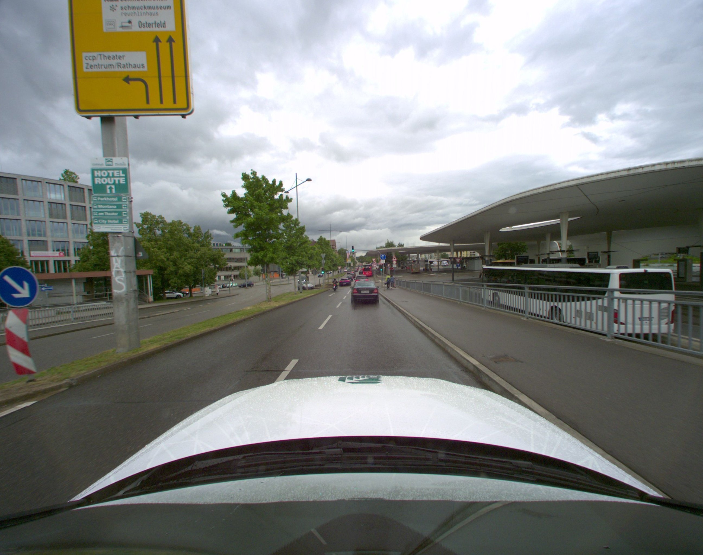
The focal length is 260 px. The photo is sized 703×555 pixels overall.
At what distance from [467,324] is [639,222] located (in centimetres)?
3411

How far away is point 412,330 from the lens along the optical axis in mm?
7551

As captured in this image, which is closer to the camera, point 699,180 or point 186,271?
point 699,180

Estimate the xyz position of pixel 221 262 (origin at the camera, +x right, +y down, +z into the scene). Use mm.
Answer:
(-22363, -2240, 43624)

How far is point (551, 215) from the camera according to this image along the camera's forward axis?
2025 centimetres

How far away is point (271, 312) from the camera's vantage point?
40.4 ft

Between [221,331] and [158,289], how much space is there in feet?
113

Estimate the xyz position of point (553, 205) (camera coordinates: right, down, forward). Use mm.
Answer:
(12676, -4496, 16870)

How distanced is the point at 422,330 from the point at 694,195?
773 inches

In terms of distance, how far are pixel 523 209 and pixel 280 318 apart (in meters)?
18.0

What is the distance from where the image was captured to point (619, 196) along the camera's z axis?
48.2 feet

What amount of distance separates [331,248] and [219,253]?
816 inches

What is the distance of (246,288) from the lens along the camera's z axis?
6345 centimetres

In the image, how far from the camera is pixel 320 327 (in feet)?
27.2

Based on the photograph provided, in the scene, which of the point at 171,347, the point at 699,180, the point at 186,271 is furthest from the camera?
the point at 186,271

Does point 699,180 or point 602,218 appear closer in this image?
point 699,180

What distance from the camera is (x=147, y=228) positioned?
32.7 m

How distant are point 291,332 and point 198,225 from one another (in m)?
42.9

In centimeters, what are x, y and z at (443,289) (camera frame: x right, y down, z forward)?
(496, 78, 1501)

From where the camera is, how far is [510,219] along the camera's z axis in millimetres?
21755

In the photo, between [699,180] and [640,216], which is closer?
[699,180]

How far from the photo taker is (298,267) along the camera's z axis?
2482 cm

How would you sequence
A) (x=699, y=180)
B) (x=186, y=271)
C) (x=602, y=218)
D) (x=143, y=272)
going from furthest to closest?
(x=186, y=271)
(x=143, y=272)
(x=602, y=218)
(x=699, y=180)
